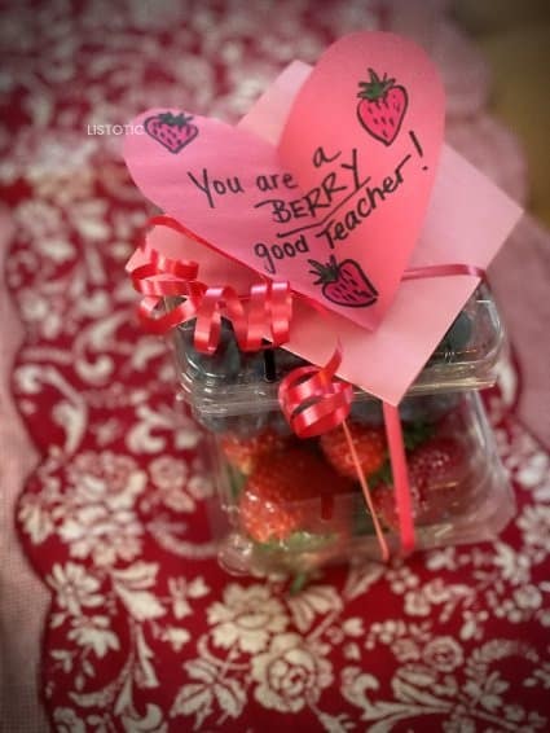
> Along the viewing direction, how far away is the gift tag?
0.474 m
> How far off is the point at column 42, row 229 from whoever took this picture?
0.627 m
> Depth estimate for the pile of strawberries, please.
0.504 m
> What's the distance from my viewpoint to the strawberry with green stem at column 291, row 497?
0.497 m
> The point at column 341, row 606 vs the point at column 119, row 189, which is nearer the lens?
The point at column 341, row 606
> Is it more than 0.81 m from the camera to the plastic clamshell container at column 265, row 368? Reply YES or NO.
NO
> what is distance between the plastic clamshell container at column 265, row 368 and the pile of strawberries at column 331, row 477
0.058 m
